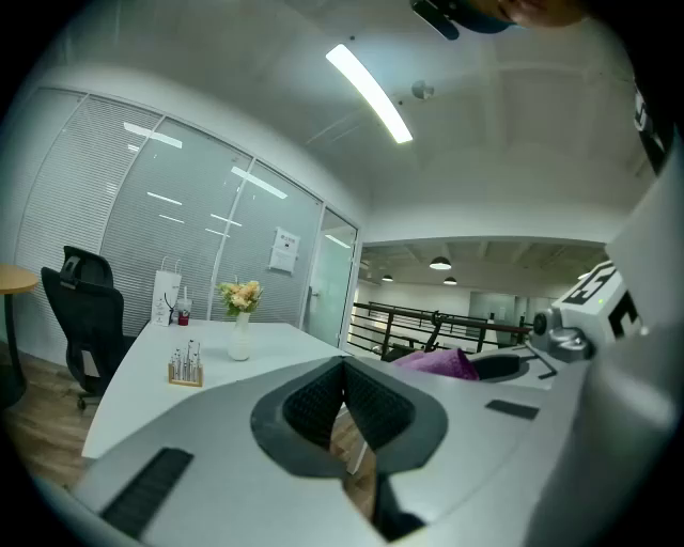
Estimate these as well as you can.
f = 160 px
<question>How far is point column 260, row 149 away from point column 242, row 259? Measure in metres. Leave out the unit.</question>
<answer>1.37</answer>
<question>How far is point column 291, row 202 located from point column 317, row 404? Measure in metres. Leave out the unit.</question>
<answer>2.23</answer>
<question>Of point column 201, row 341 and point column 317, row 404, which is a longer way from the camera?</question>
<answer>point column 201, row 341</answer>
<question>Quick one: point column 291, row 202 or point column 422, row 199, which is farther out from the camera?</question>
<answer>point column 422, row 199</answer>
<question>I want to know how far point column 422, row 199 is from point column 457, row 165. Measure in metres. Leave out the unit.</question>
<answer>0.88</answer>
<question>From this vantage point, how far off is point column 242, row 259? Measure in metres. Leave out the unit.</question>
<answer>1.54</answer>
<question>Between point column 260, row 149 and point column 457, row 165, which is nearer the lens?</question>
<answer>point column 260, row 149</answer>
